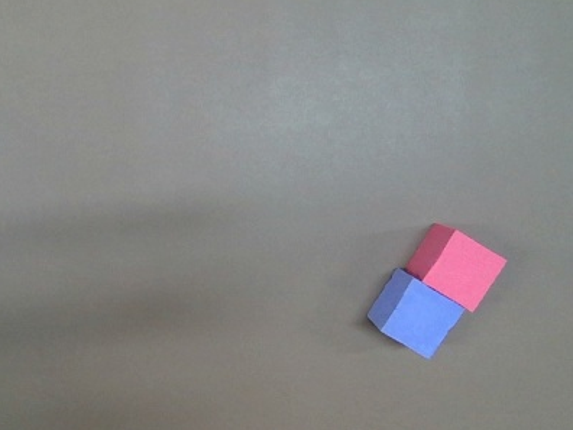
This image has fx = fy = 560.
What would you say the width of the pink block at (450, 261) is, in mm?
around 75 millimetres
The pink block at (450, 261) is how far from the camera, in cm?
around 53.4 centimetres
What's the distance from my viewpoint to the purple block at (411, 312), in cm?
around 53.9 centimetres
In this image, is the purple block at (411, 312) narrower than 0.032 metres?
no
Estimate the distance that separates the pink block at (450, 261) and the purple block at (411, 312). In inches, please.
around 2.4 inches
